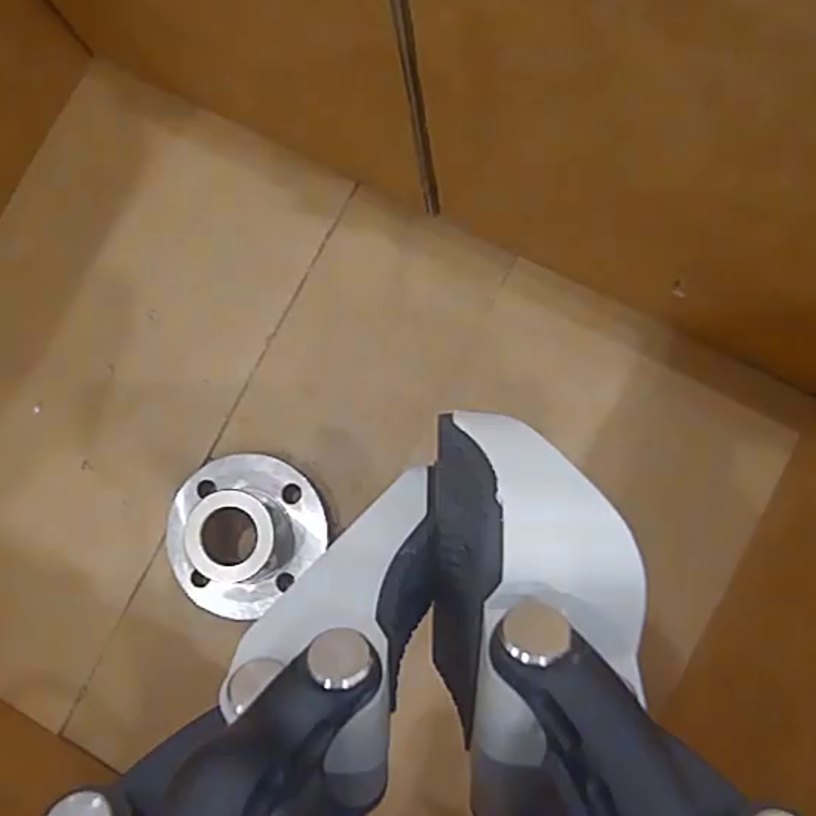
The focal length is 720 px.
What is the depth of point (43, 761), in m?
0.23
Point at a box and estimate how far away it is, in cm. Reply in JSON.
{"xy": [651, 159], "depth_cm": 15.3}
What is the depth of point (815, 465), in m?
0.20
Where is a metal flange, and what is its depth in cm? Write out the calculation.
Pixel: (247, 532)
Edge pixels: (180, 589), (301, 471)
Size in pixels = sqrt((301 - 180)^2 + (589 - 471)^2) = 169 px
True size ≈ 5.5 cm
Distance = focal length * true size / size in pixels = 720 * 5.5 / 169 = 23.4 cm
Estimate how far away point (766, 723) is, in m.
0.15
